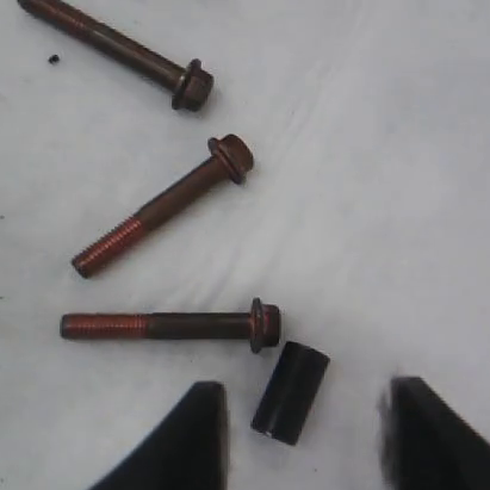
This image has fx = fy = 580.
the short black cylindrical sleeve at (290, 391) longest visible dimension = 0.03 m
